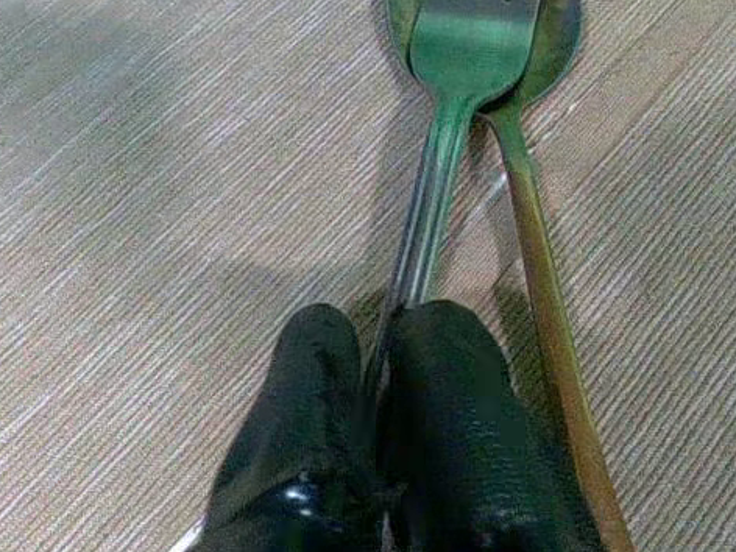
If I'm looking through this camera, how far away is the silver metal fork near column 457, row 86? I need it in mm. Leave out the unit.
124
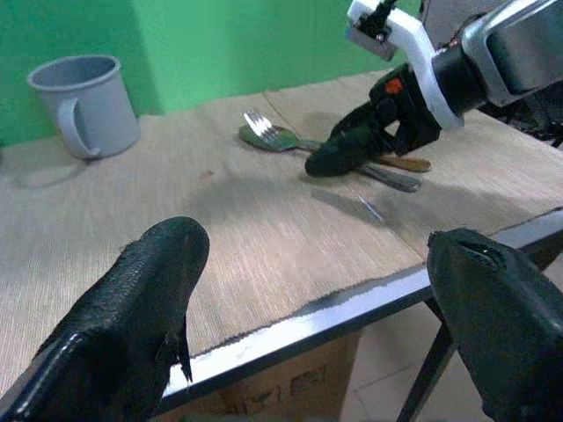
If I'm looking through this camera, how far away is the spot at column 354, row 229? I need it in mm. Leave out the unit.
277
